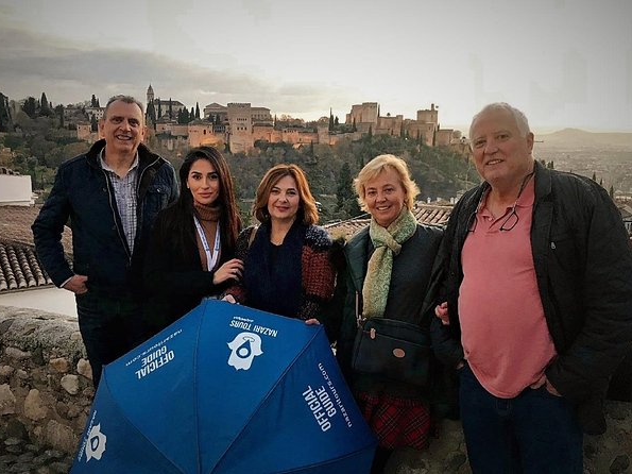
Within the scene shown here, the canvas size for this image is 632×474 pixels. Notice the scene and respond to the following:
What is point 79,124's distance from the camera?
62.0m

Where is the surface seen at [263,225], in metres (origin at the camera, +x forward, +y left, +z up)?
(2.21, 0.20, 0.04)

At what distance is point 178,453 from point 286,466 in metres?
0.27

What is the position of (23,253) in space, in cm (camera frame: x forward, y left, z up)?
(1364, 696, -39)

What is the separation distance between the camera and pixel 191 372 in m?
1.54

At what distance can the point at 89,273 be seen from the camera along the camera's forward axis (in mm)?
2503

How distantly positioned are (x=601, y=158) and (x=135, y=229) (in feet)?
143

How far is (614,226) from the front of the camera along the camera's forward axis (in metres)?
1.49

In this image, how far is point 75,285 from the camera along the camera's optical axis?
248 cm

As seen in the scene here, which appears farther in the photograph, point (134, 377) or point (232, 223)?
point (232, 223)

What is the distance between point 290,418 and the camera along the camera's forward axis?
1.53 m

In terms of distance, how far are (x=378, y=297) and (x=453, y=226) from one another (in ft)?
1.09

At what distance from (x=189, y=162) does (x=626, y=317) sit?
1.64 metres

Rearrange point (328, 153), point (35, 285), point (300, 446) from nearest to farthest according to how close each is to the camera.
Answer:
point (300, 446) < point (35, 285) < point (328, 153)

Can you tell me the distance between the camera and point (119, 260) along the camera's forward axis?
8.09 ft

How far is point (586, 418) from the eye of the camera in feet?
5.35

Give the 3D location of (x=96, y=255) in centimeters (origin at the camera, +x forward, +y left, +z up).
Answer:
(247, 95, -8)

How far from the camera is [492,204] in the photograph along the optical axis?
5.74ft

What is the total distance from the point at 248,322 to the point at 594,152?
4534 centimetres

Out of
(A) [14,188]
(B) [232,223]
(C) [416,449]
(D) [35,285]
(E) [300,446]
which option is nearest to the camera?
(E) [300,446]

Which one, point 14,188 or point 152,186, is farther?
point 14,188

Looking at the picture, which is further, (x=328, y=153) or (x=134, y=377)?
(x=328, y=153)

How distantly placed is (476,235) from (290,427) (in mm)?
783
